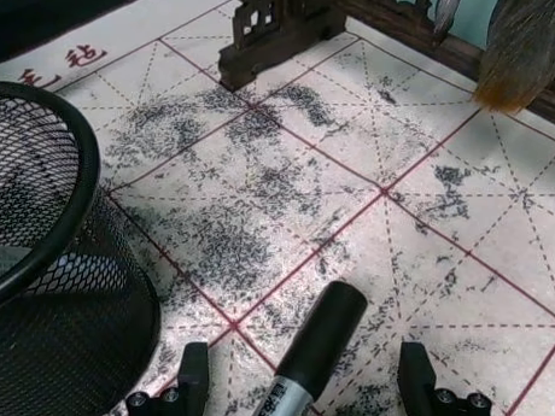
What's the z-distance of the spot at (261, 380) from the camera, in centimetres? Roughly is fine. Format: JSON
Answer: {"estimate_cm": 19}
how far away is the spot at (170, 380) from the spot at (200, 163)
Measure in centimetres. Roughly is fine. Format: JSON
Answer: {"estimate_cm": 12}
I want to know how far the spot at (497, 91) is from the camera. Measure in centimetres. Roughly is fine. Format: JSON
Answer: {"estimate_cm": 18}
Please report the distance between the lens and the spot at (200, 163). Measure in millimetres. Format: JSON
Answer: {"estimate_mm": 256}
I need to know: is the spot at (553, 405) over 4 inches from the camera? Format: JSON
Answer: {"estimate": true}
